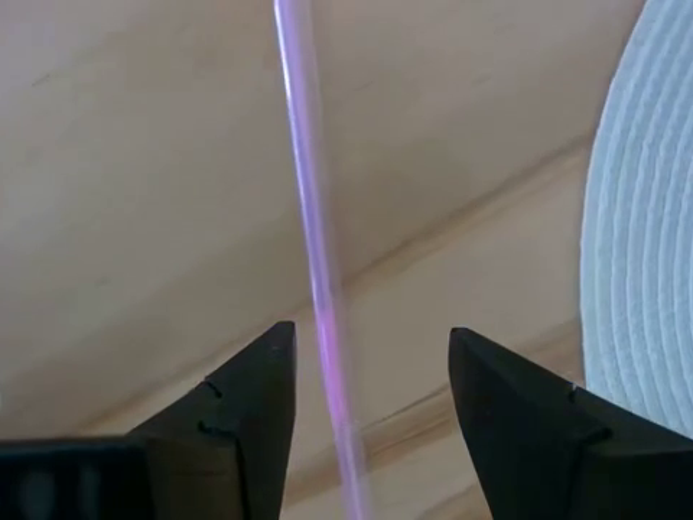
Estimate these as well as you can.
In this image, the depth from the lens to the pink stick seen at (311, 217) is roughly 162 millimetres.
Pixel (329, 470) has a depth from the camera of 185 millimetres.
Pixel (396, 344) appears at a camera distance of 173 millimetres.
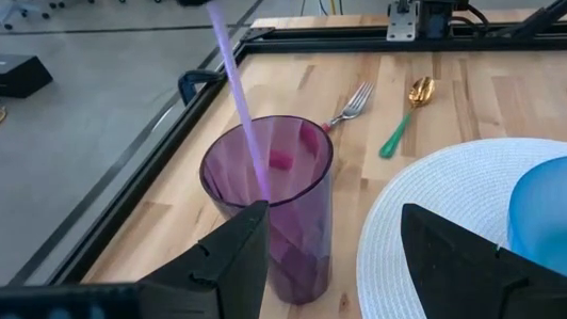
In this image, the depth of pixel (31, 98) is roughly 2768 millimetres.
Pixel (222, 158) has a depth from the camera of 254 millimetres.
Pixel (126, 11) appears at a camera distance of 3974 millimetres.
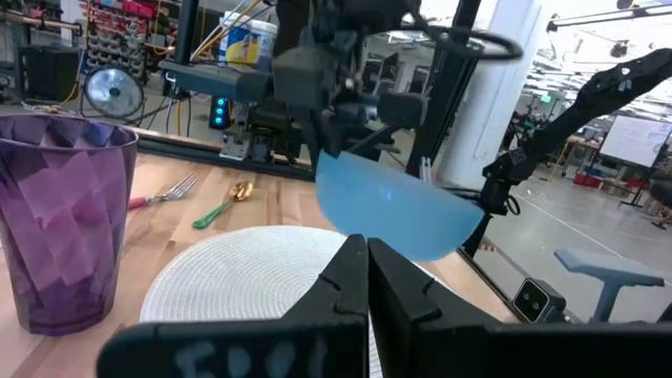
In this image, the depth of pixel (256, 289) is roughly 307 millimetres.
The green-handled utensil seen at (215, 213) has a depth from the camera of 399 millimetres.
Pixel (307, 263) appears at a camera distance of 358 millimetres.
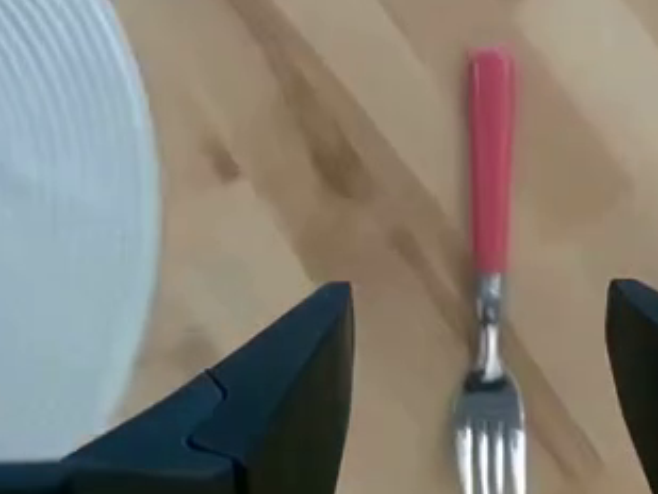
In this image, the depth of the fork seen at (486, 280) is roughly 271 millimetres.
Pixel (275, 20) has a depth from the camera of 300 millimetres.
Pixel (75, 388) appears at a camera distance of 289 millimetres.
